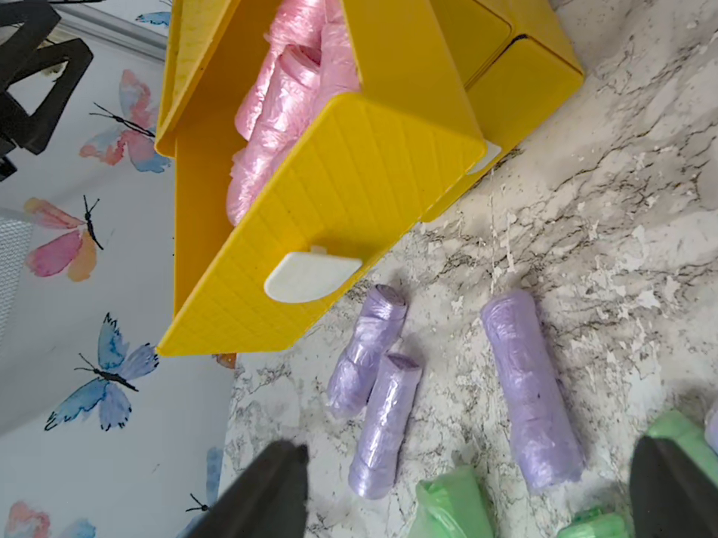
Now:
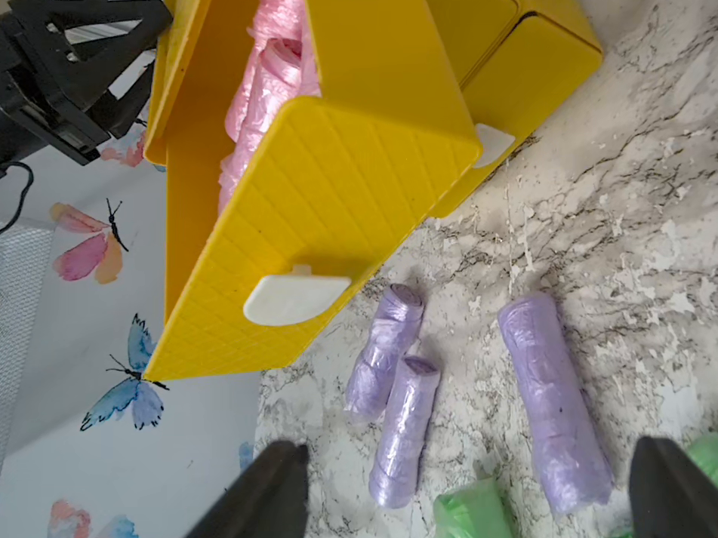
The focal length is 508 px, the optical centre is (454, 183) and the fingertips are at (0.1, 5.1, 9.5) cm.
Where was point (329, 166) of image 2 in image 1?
[359, 155]
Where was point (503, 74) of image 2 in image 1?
[495, 89]
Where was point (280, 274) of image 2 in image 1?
[302, 252]
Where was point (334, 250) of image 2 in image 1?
[349, 234]
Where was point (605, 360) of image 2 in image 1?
[579, 352]
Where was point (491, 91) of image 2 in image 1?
[483, 105]
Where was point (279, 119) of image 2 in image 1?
[323, 111]
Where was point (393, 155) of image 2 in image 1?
[413, 149]
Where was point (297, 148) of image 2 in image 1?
[335, 136]
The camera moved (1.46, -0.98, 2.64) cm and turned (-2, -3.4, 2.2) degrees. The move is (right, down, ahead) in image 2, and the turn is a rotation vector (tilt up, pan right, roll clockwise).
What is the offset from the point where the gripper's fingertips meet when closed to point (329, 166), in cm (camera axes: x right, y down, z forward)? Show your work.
Match in image 1: (359, 155)
Lens distortion: small
Corrected for the turn = (359, 155) rotated by (2, 3.4, -2.2) degrees = (388, 141)
Shift in x = 388 - 329 = 59 px
Pixels from centre = 388 - 454 = -66 px
Depth = (focal length * move right - pixels from centre * move ahead) / shift = (508 * 1.46 - (-66) * 2.64) / 59 = (741.68 - (-174.24)) / 59 = 915.92 / 59 = 15.5 cm
Right of the camera = (x - centre x) * depth / focal length = (329 - 454) * 15.5 / 508 = -3.8 cm
Down from the camera = (y - centre y) * depth / focal length = (166 - 183) * 15.5 / 508 = -0.5 cm
Offset = (right, down, depth) - fingertips = (-3.8, -0.5, 15.5) - (0.1, 5.1, 9.5) = (-3.9, -5.6, 6.0) cm
Between the fingers? no
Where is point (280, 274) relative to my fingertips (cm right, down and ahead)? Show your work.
Match in image 1: (302, 252)
Lens distortion: small
Corrected for the turn = (302, 252) rotated by (2, 3.4, -2.2) degrees = (337, 238)
Shift in x = 337 - 280 = 57 px
Pixels from centre = 337 - 454 = -117 px
Depth = (focal length * move right - pixels from centre * move ahead) / shift = (508 * 1.46 - (-117) * 2.64) / 57 = (741.68 - (-308.88)) / 57 = 1050.56 / 57 = 18.4 cm
Right of the camera ~ -6.3 cm
Down from the camera ~ 3.1 cm
Offset = (right, down, depth) - fingertips = (-6.3, 3.1, 18.4) - (0.1, 5.1, 9.5) = (-6.4, -2.0, 8.9) cm
Between the fingers? no
